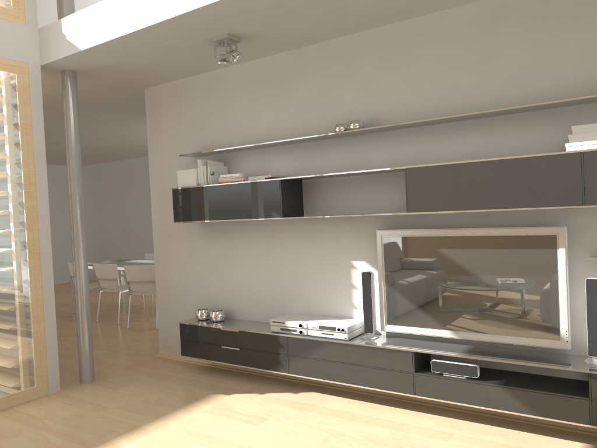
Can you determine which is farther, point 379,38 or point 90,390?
point 90,390

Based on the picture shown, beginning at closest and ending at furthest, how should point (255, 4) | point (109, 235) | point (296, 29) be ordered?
point (255, 4) → point (296, 29) → point (109, 235)

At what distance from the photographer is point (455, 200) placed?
318 cm

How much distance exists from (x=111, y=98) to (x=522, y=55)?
4138 mm

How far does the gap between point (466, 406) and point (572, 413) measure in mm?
755

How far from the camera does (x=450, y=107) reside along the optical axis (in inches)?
136

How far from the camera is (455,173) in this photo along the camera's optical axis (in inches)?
125

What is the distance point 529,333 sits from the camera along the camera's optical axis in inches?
125

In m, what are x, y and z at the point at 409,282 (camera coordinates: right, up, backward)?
(0.77, -0.40, -3.60)

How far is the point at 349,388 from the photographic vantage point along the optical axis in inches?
158

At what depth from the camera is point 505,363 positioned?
3348mm

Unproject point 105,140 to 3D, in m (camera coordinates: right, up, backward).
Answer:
(-3.14, 1.36, -8.43)

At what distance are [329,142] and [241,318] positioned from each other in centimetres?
176

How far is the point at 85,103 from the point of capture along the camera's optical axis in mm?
5711

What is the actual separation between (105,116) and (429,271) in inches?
188

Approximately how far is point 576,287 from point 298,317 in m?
2.00

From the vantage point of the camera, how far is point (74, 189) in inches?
174

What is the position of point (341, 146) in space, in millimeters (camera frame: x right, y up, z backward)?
(327, 590, -3951)

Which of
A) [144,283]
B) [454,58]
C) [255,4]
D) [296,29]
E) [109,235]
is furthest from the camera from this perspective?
[109,235]

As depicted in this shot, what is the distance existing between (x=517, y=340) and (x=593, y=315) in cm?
47

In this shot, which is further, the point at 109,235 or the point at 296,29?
the point at 109,235

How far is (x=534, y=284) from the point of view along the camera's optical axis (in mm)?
3144
